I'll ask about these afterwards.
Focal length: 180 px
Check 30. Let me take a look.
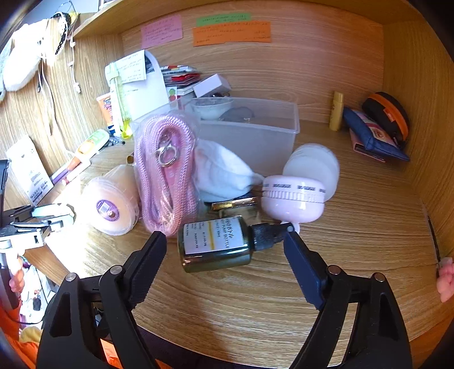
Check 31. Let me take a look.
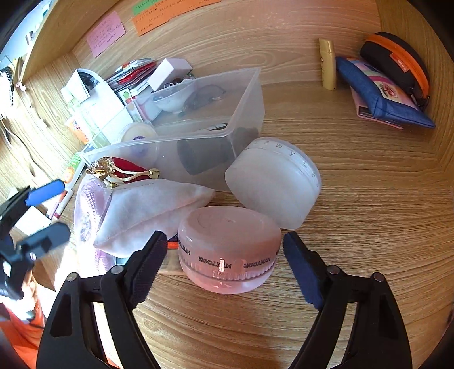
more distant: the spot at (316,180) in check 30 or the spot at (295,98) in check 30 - the spot at (295,98) in check 30
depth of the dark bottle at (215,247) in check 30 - 11.7 cm
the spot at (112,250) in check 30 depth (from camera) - 15.3 cm
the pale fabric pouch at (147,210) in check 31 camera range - 12.1 cm
